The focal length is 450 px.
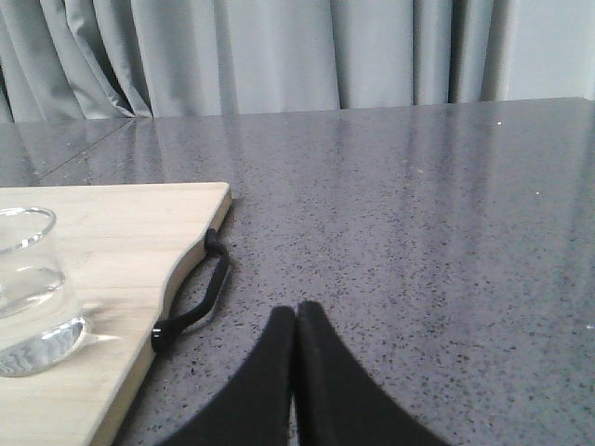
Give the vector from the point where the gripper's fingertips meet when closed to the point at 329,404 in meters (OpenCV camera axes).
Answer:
(0.004, -0.002, -0.046)

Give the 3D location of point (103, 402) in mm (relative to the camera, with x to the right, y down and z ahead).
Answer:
(-77, 74, 180)

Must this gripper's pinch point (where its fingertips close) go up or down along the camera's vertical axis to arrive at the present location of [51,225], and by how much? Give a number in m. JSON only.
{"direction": "up", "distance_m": 0.027}

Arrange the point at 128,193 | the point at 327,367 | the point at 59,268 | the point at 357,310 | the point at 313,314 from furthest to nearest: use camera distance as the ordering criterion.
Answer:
1. the point at 128,193
2. the point at 357,310
3. the point at 59,268
4. the point at 313,314
5. the point at 327,367

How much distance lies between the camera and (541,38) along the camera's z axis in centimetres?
64.0

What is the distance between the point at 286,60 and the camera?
66.7cm

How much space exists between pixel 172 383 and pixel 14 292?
0.078 m

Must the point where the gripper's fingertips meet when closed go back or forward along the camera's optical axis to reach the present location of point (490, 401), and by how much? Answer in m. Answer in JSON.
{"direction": "forward", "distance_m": 0.076}

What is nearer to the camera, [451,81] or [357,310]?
[357,310]

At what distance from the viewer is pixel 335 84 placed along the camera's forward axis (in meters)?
0.684

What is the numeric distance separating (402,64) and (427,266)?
45.0cm

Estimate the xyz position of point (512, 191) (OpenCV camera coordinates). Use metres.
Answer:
(0.178, -0.018, 0.386)

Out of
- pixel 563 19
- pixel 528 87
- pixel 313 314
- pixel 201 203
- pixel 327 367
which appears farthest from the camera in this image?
pixel 528 87

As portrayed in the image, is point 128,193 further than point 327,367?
Yes

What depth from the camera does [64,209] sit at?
14.17 inches

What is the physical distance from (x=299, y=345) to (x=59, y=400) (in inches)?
5.48

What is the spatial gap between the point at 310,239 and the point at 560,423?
188 mm

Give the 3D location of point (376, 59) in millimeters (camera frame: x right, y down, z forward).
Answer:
(111, -225, 666)

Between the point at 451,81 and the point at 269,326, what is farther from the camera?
the point at 451,81

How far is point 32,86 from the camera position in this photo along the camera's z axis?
0.703 metres

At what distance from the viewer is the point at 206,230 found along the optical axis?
1.037 feet

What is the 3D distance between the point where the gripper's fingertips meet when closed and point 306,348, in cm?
2.8

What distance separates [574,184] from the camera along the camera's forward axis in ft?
1.283

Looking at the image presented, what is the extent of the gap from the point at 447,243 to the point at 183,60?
0.536 meters

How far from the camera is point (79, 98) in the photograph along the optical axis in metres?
0.723

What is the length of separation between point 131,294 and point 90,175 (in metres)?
0.283

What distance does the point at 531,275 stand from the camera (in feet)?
0.903
